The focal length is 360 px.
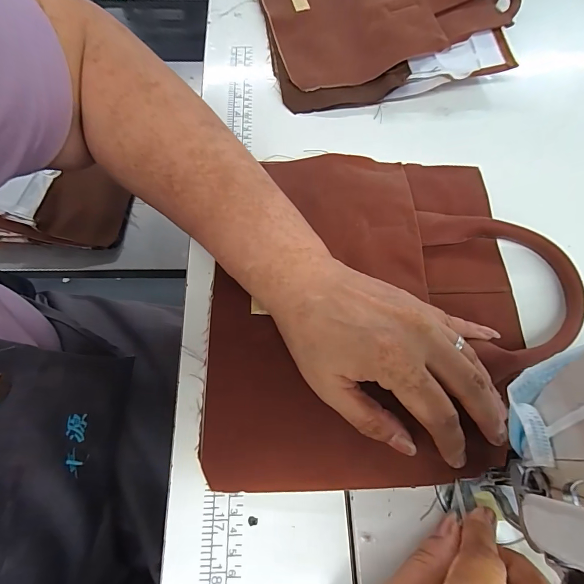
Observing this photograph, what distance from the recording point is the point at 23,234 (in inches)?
21.72

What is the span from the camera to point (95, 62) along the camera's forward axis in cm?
22.6

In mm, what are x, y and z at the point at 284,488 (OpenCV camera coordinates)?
(-4, 116, 210)

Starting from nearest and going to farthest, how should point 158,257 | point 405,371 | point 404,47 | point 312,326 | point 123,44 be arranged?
point 405,371
point 312,326
point 123,44
point 404,47
point 158,257

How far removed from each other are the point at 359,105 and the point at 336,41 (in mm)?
83

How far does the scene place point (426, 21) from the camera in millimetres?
366

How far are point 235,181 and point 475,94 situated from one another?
0.281 meters

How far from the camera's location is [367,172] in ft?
1.005

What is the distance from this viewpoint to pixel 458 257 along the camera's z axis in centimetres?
27.9

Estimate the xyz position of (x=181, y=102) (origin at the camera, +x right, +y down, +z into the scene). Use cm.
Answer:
(-7.2, -12.2, 23.7)

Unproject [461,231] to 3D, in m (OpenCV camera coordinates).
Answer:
(0.131, -0.046, 0.283)

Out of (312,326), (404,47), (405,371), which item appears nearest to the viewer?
(405,371)

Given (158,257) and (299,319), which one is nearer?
(299,319)

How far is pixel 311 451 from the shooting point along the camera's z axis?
0.220 meters

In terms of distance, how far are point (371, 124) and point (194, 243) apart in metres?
0.210

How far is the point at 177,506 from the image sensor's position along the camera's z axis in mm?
210

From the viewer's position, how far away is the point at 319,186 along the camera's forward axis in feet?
0.977

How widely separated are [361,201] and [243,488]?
0.222 m

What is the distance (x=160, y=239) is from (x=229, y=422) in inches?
17.75

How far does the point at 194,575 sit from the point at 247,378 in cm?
11.2

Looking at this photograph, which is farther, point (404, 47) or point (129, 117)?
point (404, 47)

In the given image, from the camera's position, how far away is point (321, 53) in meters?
0.370

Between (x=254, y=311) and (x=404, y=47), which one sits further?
(x=404, y=47)
